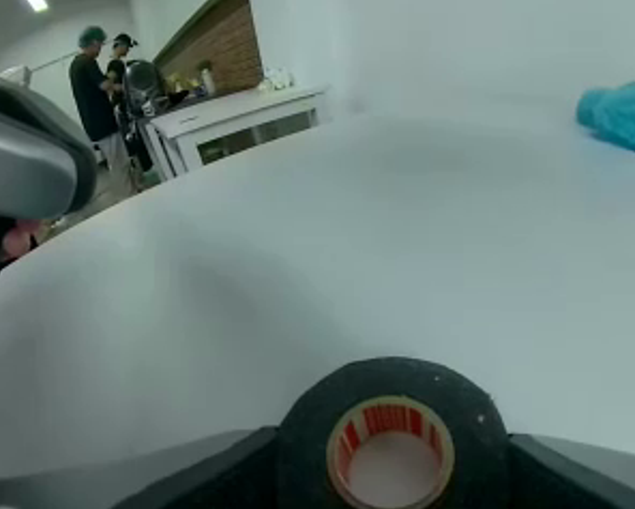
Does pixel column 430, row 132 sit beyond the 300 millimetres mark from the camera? yep
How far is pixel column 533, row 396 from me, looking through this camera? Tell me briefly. The camera is 99 millimetres from pixel column 533, row 396.
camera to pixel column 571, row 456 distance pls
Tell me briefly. 63 millimetres or so.
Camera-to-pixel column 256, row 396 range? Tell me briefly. It's roughly 138 millimetres from the lens.
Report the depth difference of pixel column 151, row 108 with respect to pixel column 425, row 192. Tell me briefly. By about 1973 millimetres.
